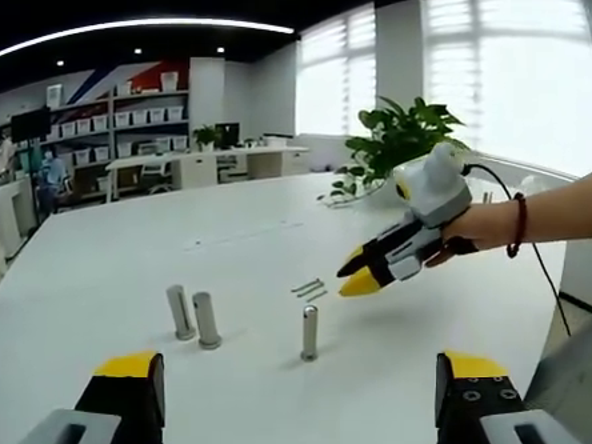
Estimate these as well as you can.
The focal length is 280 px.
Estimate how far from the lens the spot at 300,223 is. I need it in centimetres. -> Its depth is about 69.4 cm.
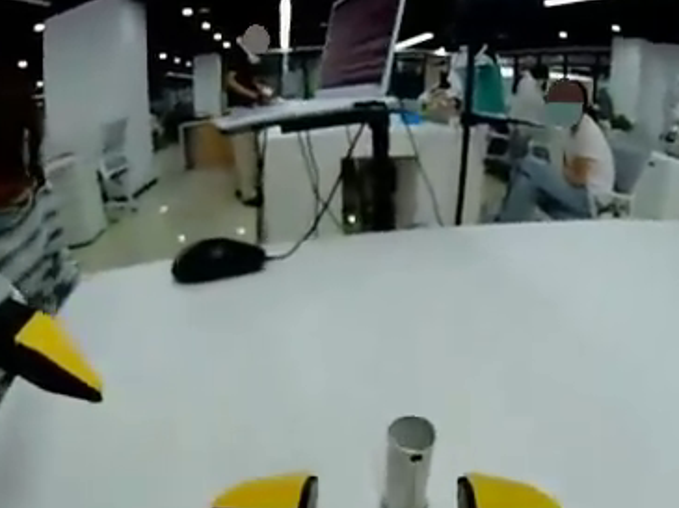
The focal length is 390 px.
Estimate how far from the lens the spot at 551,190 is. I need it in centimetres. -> Its depth is about 186.3 cm.
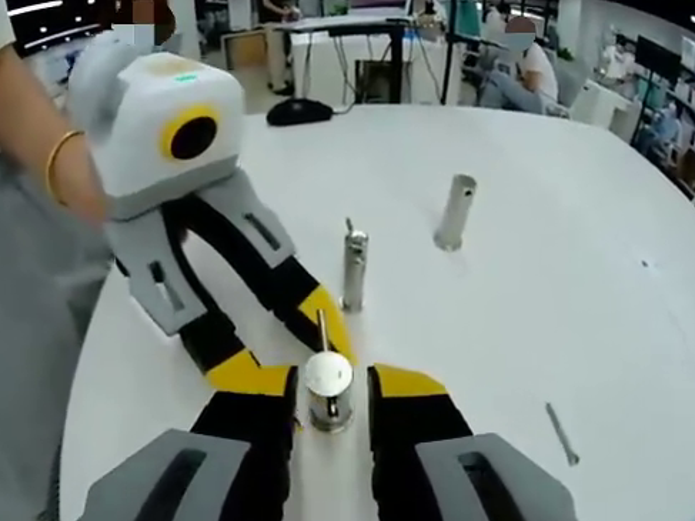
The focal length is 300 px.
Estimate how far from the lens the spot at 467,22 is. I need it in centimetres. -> Its depth is about 124.8 cm.
